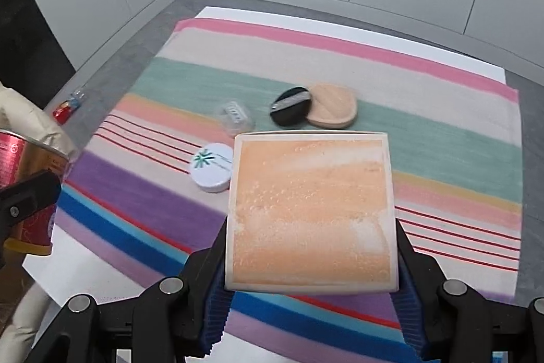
Query: The striped cloth seen at (132, 202) would fall on which page of a book spread, right or left, if the image is printed as-is?
a. right
b. left
Result: b.
Query: After spinning the image a full circle, would the striped cloth seen at (132, 202) lie right or left of centre?
a. left
b. right
Result: a.
